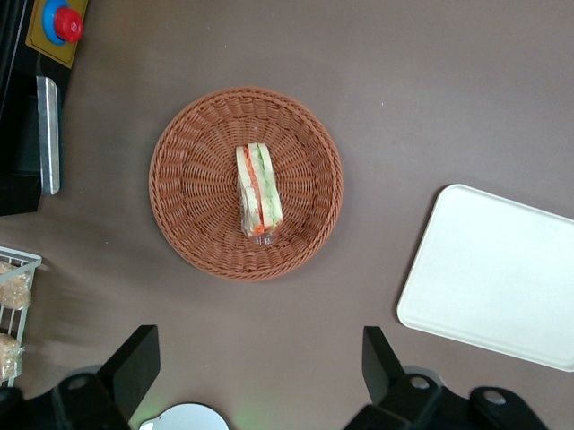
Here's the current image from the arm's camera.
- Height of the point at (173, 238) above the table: 0.046 meters.
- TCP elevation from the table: 0.427 meters.
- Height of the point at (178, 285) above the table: 0.000 meters.
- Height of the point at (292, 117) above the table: 0.039 meters.
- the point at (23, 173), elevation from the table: 0.065 meters.
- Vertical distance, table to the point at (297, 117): 0.044 meters.
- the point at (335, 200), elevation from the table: 0.055 meters.
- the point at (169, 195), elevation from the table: 0.027 meters.
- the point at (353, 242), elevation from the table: 0.000 meters.
